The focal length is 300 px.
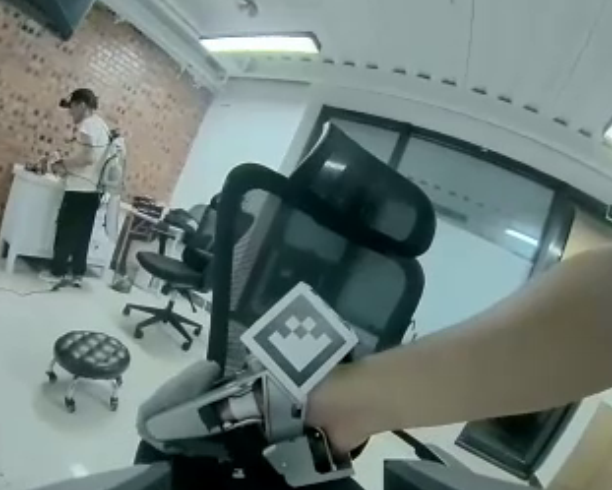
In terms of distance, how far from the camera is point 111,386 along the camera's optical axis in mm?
1200

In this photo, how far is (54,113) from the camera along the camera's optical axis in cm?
217.9

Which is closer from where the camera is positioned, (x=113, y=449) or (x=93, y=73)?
(x=113, y=449)

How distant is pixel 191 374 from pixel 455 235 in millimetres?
3073

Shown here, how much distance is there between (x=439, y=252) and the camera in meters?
2.880

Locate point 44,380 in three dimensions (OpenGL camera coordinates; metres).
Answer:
(-1.212, -0.558, -0.976)

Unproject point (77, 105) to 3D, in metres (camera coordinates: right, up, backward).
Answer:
(-1.744, 1.215, -1.988)

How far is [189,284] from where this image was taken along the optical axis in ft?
6.511

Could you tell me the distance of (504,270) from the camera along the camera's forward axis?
2.631 metres

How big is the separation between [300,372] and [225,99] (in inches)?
167.35

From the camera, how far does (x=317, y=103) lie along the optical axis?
3489 millimetres

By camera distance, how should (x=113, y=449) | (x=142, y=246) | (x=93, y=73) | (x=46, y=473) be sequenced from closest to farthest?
1. (x=46, y=473)
2. (x=113, y=449)
3. (x=93, y=73)
4. (x=142, y=246)

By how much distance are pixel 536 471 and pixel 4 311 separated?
460.5 centimetres

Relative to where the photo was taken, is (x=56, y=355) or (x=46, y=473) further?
(x=56, y=355)

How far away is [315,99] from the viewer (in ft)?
11.225

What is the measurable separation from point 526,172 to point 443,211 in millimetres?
959

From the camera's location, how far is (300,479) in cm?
19.9

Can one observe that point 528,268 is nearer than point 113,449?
No

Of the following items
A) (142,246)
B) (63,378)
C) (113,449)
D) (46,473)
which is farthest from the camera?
(142,246)

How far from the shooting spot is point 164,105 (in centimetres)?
326.1

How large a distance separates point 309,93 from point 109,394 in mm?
3430

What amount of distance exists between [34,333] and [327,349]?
1.935 metres

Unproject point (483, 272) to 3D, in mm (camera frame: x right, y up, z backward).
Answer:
(1710, -200, -2695)
